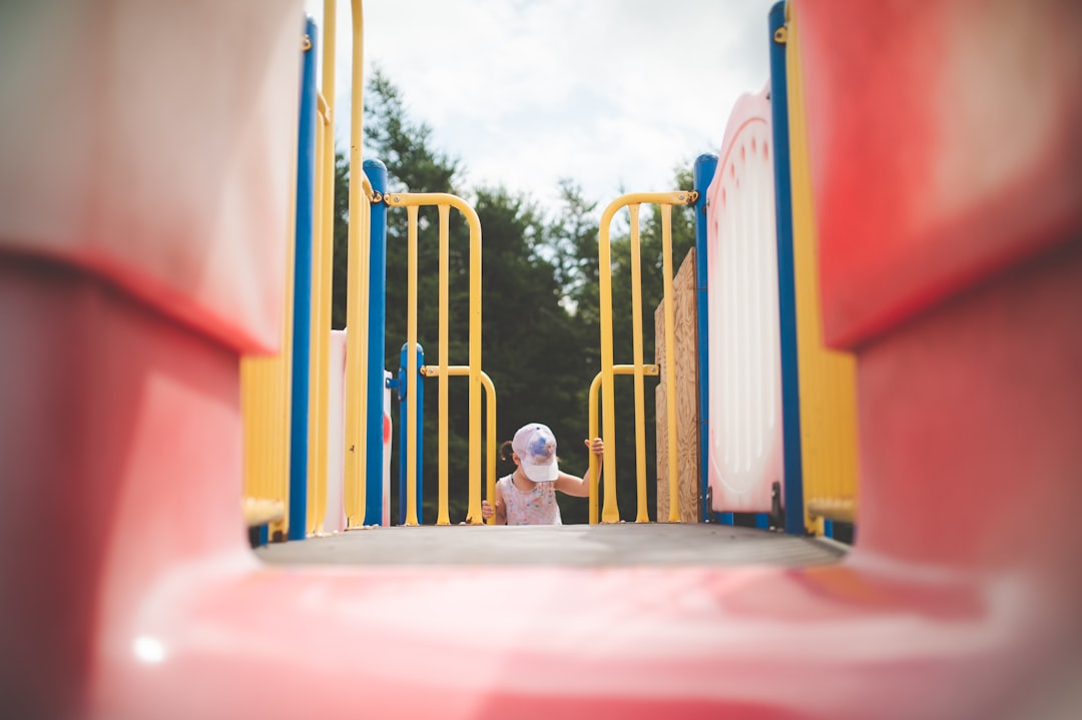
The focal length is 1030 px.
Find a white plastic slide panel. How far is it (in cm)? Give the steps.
Pixel: (742, 316)
Opposite edges: (742, 512), (745, 96)
Apparent size = √((745 − 742)² + (512 − 96)²) = 416 px
Physical size ≈ 91.2 cm
Depth = focal length × physical size ÷ apparent size = 1030 × 91.2 ÷ 416 = 225.8 cm
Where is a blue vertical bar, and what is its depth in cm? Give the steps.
Pixel: (305, 289)
Opposite edges: (296, 537), (309, 22)
Apparent size = √((309 − 296)² + (537 − 22)²) = 515 px
Physical size ≈ 88.3 cm
Depth = focal length × physical size ÷ apparent size = 1030 × 88.3 ÷ 515 = 176.6 cm
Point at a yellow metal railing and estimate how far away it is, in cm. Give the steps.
Pixel: (443, 357)
Opposite edges: (436, 192), (449, 524)
Apparent size = √((449 − 436)² + (524 − 192)²) = 332 px
Physical size ≈ 99.5 cm
Depth = focal length × physical size ÷ apparent size = 1030 × 99.5 ÷ 332 = 308.7 cm
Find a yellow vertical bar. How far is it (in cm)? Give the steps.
Pixel: (475, 371)
Opposite edges: (471, 208), (475, 522)
Apparent size = √((475 − 471)² + (522 − 208)²) = 314 px
Physical size ≈ 93.1 cm
Depth = focal length × physical size ÷ apparent size = 1030 × 93.1 ÷ 314 = 305.4 cm
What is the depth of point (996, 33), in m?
1.15
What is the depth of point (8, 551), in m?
1.09
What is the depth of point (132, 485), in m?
1.15
